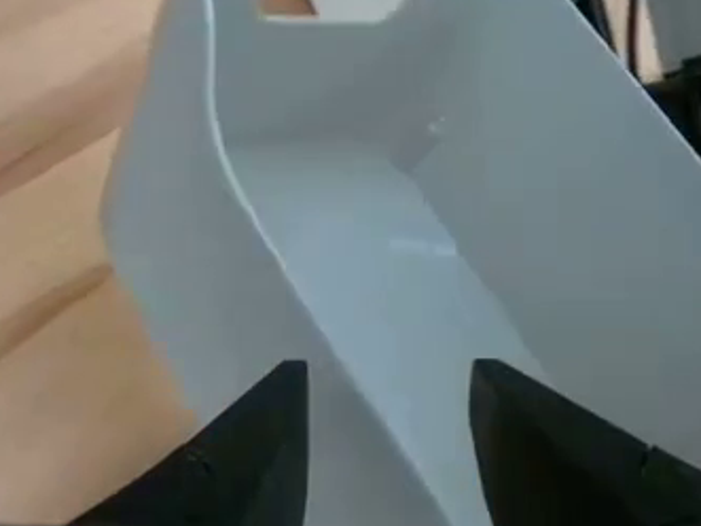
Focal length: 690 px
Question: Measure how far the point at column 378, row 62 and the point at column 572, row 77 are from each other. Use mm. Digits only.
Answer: 59

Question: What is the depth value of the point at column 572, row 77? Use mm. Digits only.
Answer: 210

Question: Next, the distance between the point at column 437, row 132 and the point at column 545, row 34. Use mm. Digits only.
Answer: 47

